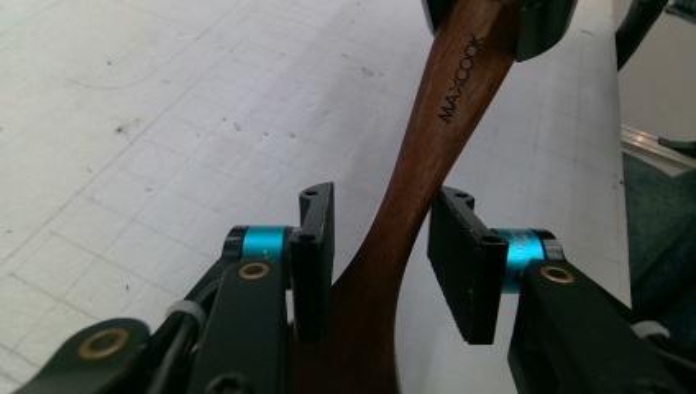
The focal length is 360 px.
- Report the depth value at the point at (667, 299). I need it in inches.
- It's roughly 10.0 in from the lens.
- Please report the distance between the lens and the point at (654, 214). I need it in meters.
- Roughly 0.287 m.
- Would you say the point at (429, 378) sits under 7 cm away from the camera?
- No
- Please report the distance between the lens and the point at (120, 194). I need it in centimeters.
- 16.4 cm or so.
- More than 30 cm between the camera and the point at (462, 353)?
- No
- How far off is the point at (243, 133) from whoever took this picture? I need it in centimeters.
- About 19.2 cm.
